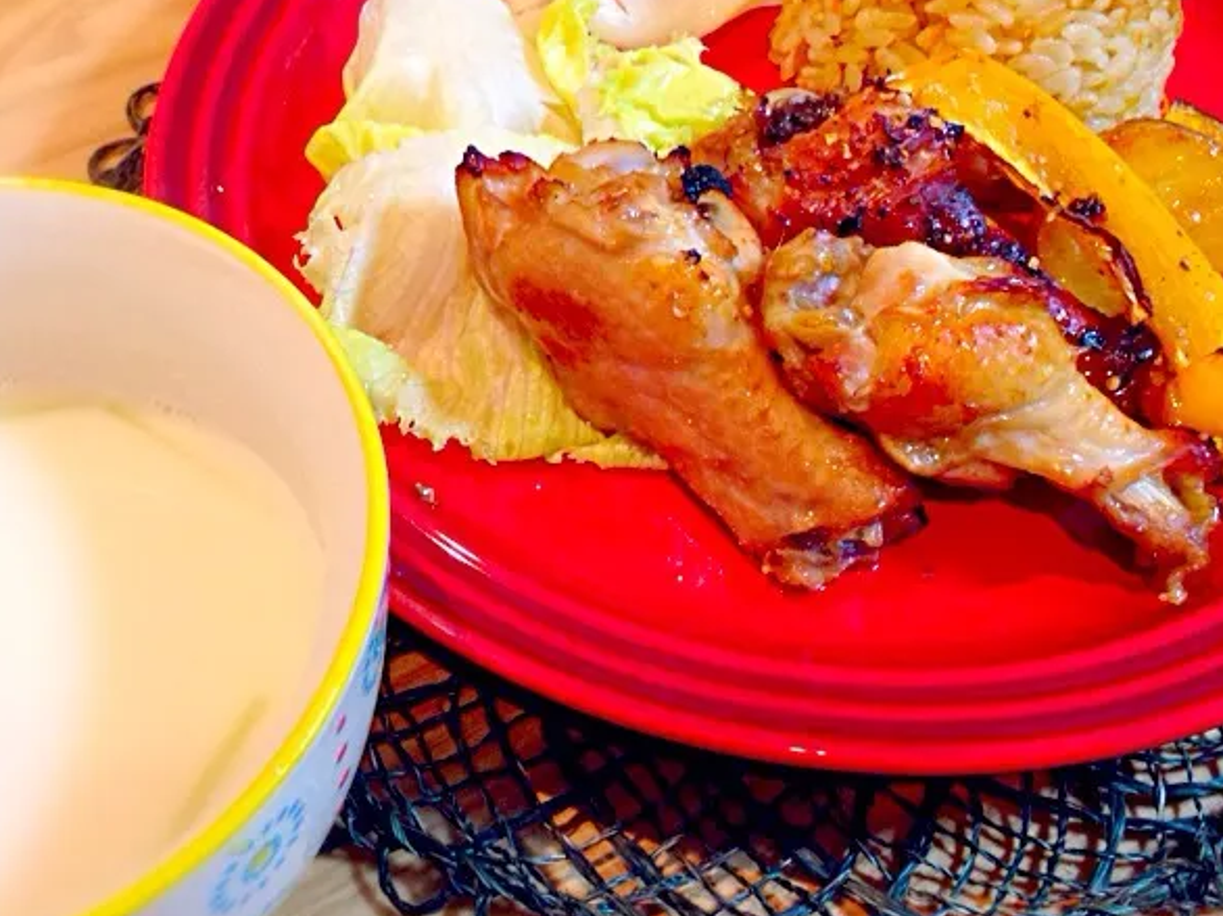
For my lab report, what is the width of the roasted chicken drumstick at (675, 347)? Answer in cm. ~3.8 cm
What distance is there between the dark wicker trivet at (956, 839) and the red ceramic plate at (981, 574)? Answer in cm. ~4.7 cm
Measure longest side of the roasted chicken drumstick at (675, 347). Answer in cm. ~9.2 cm
